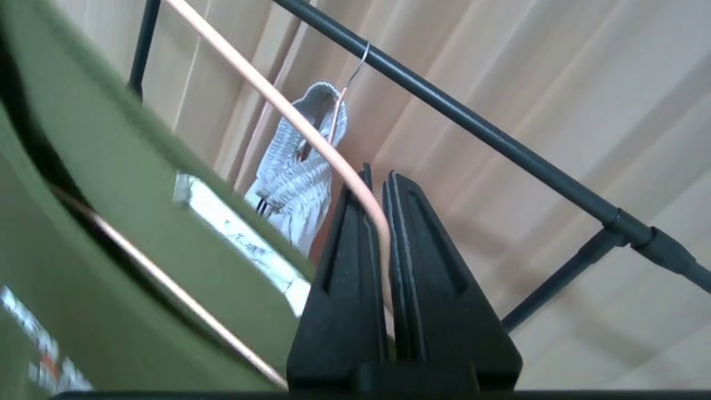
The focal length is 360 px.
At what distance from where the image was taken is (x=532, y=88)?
1.827 feet

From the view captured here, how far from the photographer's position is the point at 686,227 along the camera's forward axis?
0.573 m

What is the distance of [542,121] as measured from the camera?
1.877ft

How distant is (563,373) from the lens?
0.775m

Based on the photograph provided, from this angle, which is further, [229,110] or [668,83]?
[229,110]

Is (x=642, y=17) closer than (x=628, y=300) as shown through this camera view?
Yes

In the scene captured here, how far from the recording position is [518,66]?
1.806ft

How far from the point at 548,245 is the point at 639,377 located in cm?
35.1

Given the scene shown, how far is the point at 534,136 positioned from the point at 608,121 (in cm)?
10.0

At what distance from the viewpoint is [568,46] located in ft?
1.704

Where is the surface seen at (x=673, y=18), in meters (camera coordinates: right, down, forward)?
(0.414, -0.236, 0.471)

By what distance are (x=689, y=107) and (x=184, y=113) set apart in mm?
923

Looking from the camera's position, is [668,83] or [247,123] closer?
[668,83]

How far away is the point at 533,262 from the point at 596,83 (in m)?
0.330

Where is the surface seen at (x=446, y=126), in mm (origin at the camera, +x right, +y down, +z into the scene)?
(157, -128, 627)

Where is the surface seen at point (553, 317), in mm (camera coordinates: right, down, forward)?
(398, 234, 724)

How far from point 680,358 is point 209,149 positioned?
1060mm

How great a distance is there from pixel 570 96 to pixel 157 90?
0.825 metres

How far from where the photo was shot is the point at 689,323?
2.106ft

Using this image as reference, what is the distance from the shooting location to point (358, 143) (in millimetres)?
697

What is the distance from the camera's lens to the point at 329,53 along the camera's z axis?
0.635 m
